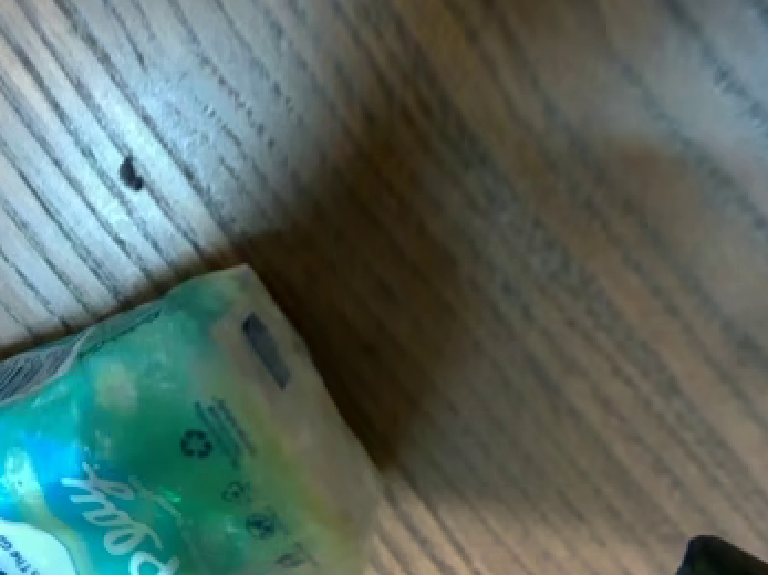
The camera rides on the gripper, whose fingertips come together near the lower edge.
Relative to the gripper's current aim, how far over and up or down is the mint-green packet?
A) right 2.6 cm; up 0.8 cm
B) left 2.6 cm; up 0.8 cm
B
What is the remaining forward travel for the fingers to reach the mint-green packet (centimetres)?
1.4 cm
